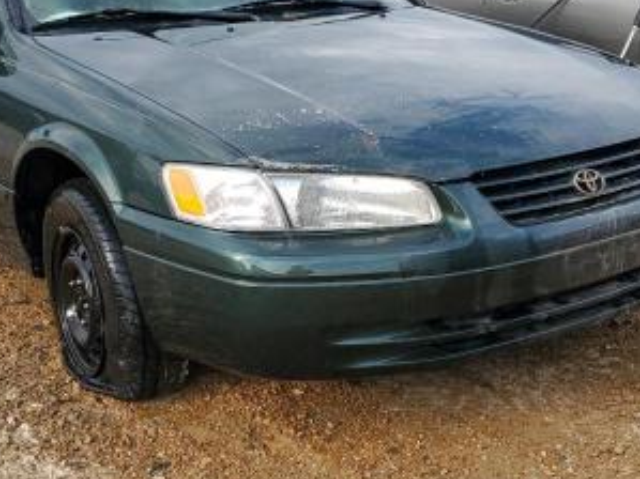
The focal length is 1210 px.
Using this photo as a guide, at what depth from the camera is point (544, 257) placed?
296 cm

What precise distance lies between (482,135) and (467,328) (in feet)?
1.59

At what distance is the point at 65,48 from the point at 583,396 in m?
1.83

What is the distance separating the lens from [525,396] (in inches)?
139

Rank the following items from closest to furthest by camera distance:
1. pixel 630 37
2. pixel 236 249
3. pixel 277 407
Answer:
pixel 236 249 → pixel 277 407 → pixel 630 37

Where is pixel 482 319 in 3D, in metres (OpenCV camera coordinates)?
(0.40, 0.20, 2.98)

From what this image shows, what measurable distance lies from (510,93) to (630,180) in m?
0.40

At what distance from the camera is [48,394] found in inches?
142

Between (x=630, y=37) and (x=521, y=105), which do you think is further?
(x=630, y=37)

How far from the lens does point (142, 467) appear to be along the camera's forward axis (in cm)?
317

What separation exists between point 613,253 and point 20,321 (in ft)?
6.95

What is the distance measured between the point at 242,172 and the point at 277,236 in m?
0.18

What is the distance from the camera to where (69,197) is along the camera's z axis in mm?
3360

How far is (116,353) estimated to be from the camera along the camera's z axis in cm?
331

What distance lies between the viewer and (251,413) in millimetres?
3433

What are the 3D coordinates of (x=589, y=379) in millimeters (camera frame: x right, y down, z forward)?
(807, 419, 3634)

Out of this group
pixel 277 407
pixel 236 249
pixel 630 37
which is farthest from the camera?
pixel 630 37

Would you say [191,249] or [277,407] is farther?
[277,407]

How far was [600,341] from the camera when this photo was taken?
3913 millimetres

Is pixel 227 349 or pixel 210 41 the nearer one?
pixel 227 349

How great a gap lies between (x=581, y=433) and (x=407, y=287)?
0.80 meters

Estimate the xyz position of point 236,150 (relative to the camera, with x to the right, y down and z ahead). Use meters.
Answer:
(-0.20, -0.21, 2.88)

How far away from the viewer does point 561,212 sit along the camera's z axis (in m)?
3.05
